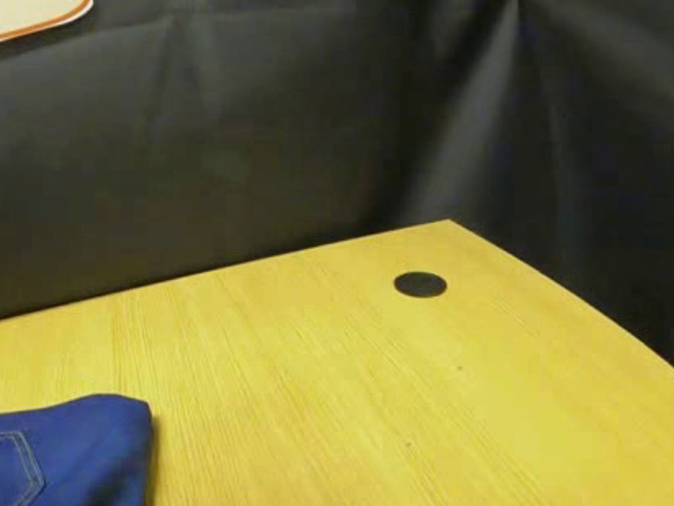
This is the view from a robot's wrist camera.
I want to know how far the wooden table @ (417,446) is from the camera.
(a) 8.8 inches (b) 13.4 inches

b

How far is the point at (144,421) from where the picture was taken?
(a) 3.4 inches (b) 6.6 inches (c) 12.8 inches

c

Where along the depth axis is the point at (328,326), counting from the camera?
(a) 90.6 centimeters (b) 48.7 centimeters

b

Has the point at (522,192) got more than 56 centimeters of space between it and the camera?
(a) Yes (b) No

a

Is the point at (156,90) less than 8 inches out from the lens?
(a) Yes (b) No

b

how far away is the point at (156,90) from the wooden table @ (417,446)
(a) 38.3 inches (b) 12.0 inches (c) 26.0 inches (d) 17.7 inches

d

